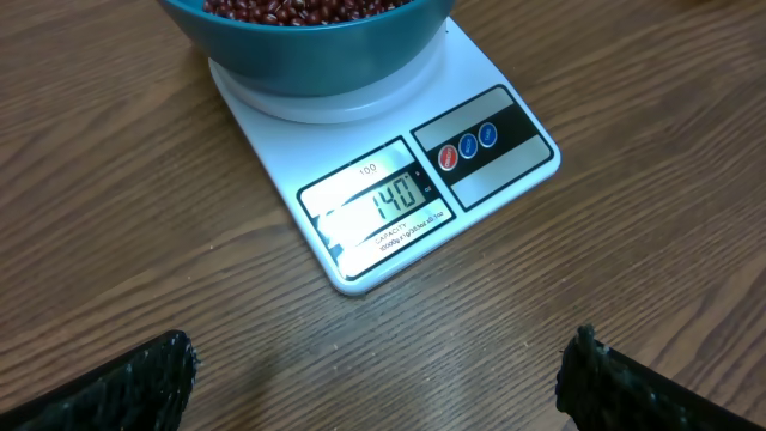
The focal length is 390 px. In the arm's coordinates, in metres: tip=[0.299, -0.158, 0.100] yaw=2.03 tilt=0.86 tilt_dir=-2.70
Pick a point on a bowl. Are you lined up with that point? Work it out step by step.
Bowl: pixel (312, 60)
Spot straight below the gripper: (376, 368)
Error right in the picture ≈ -0.029 m
Error up in the picture ≈ 0.115 m
Picture right, in the arm's axes = (cos(yaw), sin(yaw)) = (cos(2.03), sin(2.03)) = (-0.443, 0.896)
Picture up, in the arm's axes = (-sin(yaw), cos(yaw)) = (-0.896, -0.443)
Move = error right * picture right + error up * picture up = -0.029 * (-0.443, 0.896) + 0.115 * (-0.896, -0.443) = (-0.090, -0.077) m
Target = tip + move = (0.299, -0.158) + (-0.090, -0.077) = (0.209, -0.235) m
Length of the move = sqrt((-0.090)^2 + (-0.077)^2) = 0.118 m
Lined up (within 0.02 m)? 0.118 >= 0.02, so no
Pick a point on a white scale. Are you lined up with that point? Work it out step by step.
White scale: pixel (400, 157)
Spot straight below the gripper: (376, 368)
Error right in the picture ≈ 0.011 m
Error up in the picture ≈ 0.108 m
Picture right, in the arm's axes = (cos(yaw), sin(yaw)) = (cos(2.03), sin(2.03)) = (-0.443, 0.896)
Picture up, in the arm's axes = (-sin(yaw), cos(yaw)) = (-0.896, -0.443)
Move = error right * picture right + error up * picture up = 0.011 * (-0.443, 0.896) + 0.108 * (-0.896, -0.443) = (-0.102, -0.038) m
Target = tip + move = (0.299, -0.158) + (-0.102, -0.038) = (0.197, -0.196) m
Length of the move = sqrt((-0.102)^2 + (-0.038)^2) = 0.109 m
Lined up (within 0.02 m)? 0.109 >= 0.02, so no
